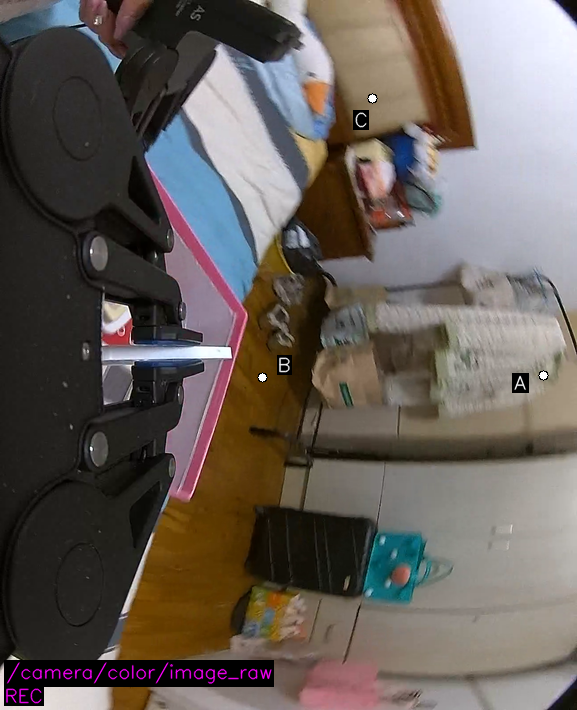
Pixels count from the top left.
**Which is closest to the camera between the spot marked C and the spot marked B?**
The spot marked C

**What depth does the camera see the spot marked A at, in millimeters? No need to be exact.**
1106 millimeters

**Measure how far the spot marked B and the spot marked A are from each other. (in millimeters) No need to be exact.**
1324 millimeters

